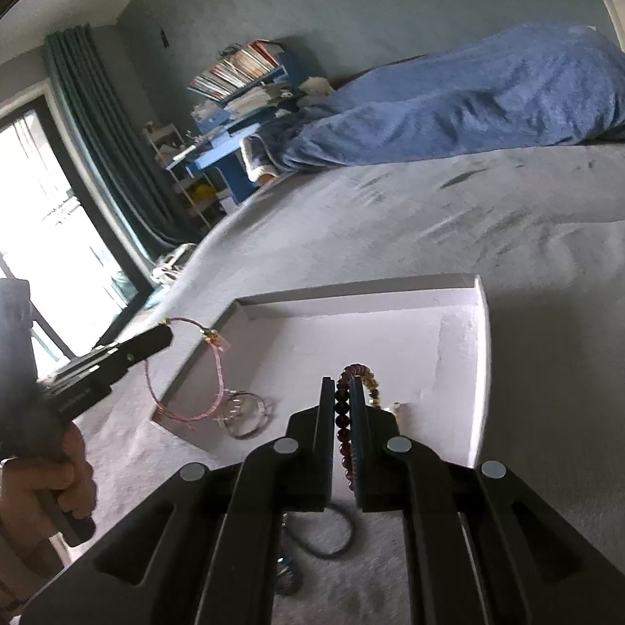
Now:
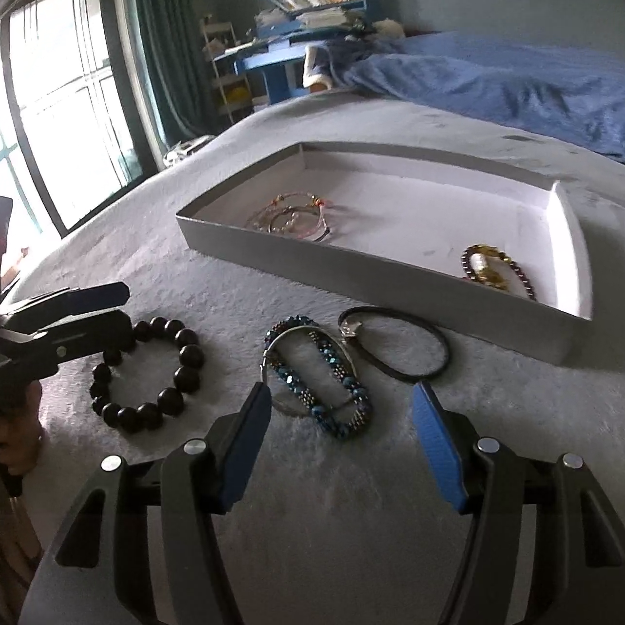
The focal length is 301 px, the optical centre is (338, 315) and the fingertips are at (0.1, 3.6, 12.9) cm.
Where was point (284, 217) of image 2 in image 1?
[232, 402]
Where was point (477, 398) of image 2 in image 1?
[374, 567]
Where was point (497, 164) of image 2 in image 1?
[415, 279]
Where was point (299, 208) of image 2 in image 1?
[241, 391]
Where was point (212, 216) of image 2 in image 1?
[180, 402]
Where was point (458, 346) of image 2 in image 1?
[362, 525]
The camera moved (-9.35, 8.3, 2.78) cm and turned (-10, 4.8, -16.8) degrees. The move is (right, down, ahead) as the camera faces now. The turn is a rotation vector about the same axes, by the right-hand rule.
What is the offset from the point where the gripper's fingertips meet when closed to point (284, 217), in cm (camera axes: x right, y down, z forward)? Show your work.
Same point in image 1: (232, 402)
Lens distortion: too large to triangulate
Depth by eye ≈ 24.0 cm
Right of the camera ≈ -4.6 cm
Down from the camera ≈ -8.2 cm
From the fingertips = (right, down, depth) - fingertips = (-4.6, -8.2, 24.0) - (0.1, 3.6, 12.9) = (-4.7, -11.8, 11.1) cm
Would closing now pinch that exact spot? no
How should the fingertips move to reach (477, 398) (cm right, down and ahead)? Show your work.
Same point in image 1: (374, 567)
Lens distortion: too large to triangulate
Depth by eye ≈ 12.4 cm
Right of the camera ≈ 6.4 cm
Down from the camera ≈ 3.8 cm
From the fingertips = (right, down, depth) - fingertips = (6.4, 3.8, 12.4) - (0.1, 3.6, 12.9) = (6.3, 0.2, -0.5) cm
Would closing now pinch that exact spot? no
